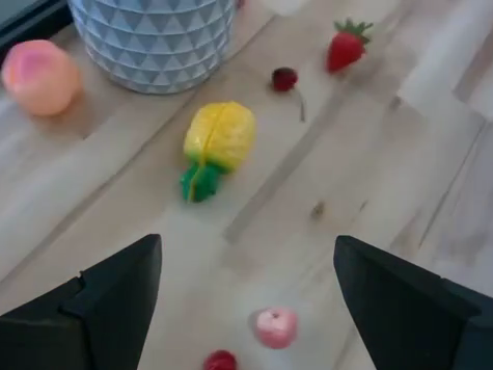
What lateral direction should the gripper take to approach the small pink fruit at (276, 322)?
right
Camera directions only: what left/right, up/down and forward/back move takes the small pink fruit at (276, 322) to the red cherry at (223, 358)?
35 millimetres to the left, 21 millimetres down, 5 millimetres back
